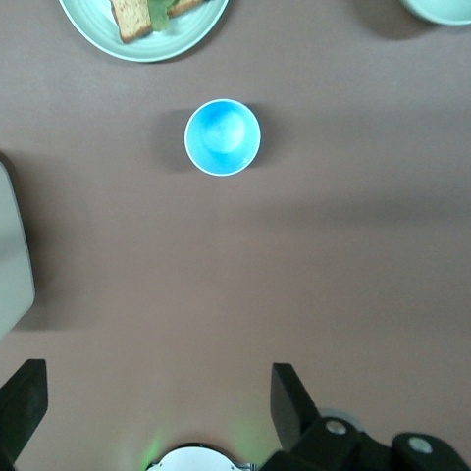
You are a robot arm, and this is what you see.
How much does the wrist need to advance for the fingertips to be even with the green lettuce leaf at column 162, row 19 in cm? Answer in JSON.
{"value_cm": 26}

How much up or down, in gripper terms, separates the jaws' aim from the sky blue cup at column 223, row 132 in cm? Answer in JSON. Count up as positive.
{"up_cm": 17}

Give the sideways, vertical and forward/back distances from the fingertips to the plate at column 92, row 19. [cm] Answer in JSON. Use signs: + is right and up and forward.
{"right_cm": -9, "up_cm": 29, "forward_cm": 29}

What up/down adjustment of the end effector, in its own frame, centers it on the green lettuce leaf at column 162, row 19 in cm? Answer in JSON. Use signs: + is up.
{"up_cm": 27}

